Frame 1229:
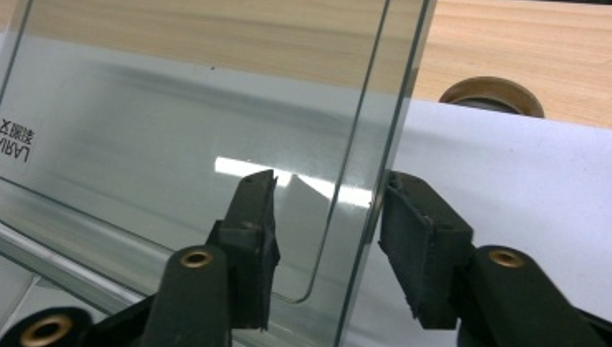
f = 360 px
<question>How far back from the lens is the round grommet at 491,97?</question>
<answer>19 cm.</answer>
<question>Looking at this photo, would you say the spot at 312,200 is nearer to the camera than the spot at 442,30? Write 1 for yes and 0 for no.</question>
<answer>1</answer>
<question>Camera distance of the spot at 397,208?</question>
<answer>9 cm.</answer>
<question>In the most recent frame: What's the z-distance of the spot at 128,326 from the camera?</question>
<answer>6 cm.</answer>
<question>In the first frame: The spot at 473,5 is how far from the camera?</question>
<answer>22 cm.</answer>
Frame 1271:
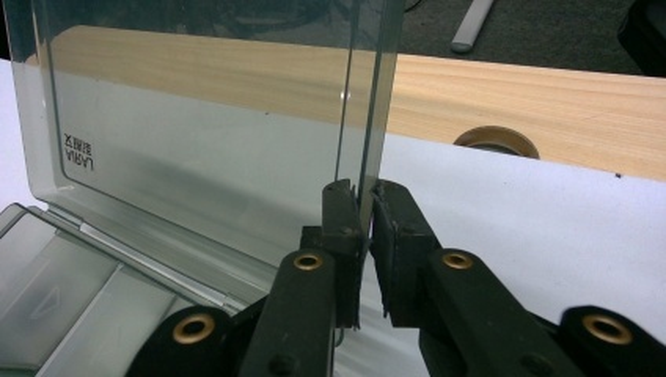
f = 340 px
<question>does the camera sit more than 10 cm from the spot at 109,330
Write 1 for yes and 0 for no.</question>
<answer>1</answer>
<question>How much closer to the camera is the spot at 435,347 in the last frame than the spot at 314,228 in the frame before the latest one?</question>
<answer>8 cm.</answer>
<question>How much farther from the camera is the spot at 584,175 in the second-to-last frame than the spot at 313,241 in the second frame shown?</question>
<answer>6 cm.</answer>
